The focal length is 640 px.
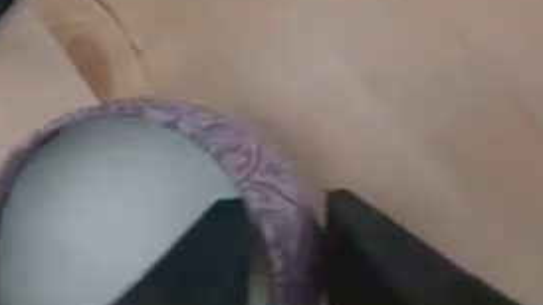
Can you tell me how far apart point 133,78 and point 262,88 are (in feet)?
0.097

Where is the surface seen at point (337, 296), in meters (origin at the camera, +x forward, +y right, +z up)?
(0.096, 0.009, -0.021)

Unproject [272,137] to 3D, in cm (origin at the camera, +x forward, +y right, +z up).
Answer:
(12.6, 0.0, 0.3)

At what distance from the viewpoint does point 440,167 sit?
116mm

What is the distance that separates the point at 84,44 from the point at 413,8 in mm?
71

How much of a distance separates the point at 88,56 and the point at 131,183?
46 millimetres

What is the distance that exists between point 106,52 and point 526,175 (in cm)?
8.8

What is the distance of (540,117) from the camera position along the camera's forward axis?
11.1 centimetres

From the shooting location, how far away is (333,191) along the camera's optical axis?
0.112 metres

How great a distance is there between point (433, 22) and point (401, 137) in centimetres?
2.2

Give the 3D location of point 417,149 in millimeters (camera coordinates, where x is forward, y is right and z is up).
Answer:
(118, 26, 1)

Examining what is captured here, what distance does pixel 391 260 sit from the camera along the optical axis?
79 mm

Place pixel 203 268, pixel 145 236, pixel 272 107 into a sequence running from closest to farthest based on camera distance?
pixel 203 268 → pixel 145 236 → pixel 272 107

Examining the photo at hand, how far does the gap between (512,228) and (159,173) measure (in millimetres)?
60

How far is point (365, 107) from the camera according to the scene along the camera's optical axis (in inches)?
4.75

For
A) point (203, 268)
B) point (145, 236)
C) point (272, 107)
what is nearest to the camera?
point (203, 268)

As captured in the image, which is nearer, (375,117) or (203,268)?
(203,268)

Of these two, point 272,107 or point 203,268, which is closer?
point 203,268

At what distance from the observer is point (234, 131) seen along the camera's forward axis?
0.344 feet

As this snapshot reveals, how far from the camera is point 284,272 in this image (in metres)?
0.094

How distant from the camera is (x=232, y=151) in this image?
10.0cm

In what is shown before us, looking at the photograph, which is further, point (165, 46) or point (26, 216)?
point (165, 46)

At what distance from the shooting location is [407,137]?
0.388ft
